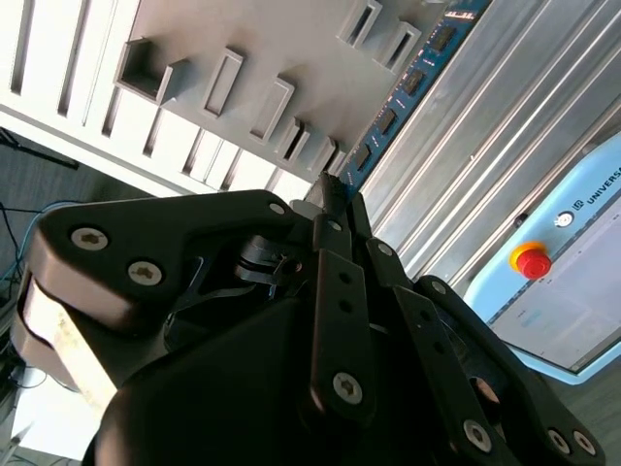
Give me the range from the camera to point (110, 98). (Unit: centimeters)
The depth is 34.0 cm.
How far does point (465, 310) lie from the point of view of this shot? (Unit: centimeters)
Roughly 12.0 cm.
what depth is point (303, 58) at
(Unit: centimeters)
31.9 cm, roughly.
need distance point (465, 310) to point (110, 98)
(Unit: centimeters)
Best guess: 34.6 cm.
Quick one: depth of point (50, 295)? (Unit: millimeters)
Depth: 73 mm.
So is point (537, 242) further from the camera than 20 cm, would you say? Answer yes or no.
yes
